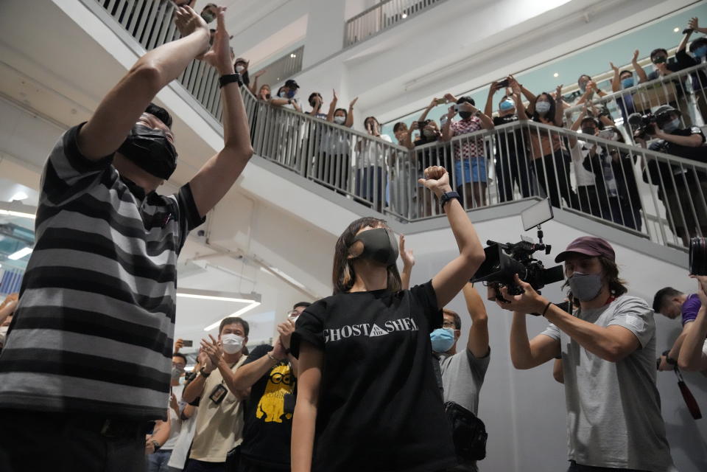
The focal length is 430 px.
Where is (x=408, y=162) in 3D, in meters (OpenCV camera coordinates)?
(0.75, -1.00, 5.93)

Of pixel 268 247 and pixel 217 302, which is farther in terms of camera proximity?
pixel 217 302

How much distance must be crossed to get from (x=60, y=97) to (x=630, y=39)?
9719 millimetres

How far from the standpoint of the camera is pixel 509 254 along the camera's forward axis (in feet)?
7.38

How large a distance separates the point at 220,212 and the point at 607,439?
619 centimetres

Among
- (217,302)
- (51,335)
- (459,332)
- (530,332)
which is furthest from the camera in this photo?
(217,302)

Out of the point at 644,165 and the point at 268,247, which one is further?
the point at 268,247

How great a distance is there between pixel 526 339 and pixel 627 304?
0.52 m

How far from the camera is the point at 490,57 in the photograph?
9.71m

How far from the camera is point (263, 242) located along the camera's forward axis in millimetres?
6645

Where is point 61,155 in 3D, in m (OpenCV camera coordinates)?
(-0.70, -0.19, 1.04)

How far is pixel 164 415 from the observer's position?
1.10 meters

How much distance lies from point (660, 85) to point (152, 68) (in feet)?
22.7

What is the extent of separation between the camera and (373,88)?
418 inches

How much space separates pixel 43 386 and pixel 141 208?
520mm

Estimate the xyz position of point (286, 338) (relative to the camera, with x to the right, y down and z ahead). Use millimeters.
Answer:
(-440, 671, 2836)

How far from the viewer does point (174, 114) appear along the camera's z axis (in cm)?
534

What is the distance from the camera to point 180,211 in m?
1.38

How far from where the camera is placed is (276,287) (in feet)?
32.1

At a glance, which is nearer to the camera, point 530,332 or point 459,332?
point 459,332

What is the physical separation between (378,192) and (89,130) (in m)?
4.93

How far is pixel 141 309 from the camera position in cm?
107

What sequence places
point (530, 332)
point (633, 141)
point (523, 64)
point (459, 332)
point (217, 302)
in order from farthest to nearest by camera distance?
point (217, 302) → point (523, 64) → point (633, 141) → point (530, 332) → point (459, 332)
